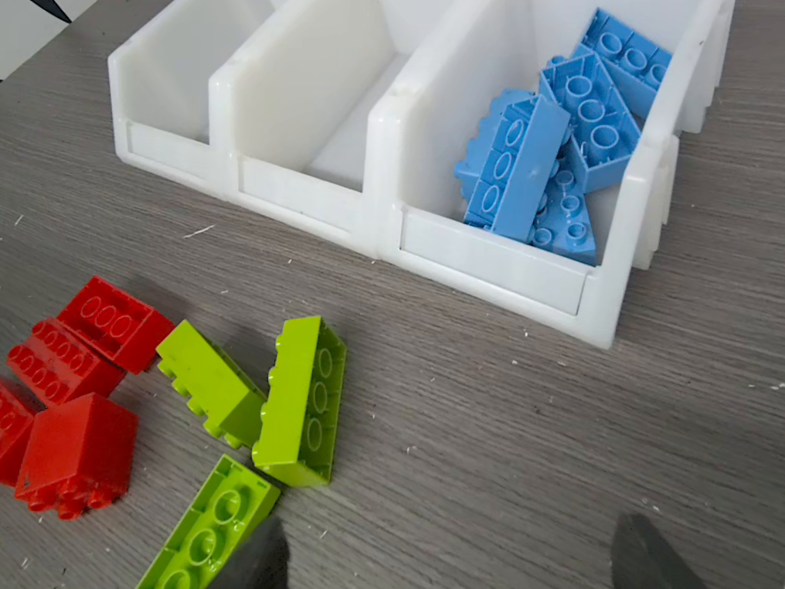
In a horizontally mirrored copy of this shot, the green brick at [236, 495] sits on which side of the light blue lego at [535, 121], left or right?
right
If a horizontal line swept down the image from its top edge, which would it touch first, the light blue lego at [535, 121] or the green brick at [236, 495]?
the light blue lego
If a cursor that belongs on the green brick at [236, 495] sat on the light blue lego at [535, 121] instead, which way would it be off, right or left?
right
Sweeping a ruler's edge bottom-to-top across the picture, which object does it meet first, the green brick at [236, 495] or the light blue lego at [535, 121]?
the green brick
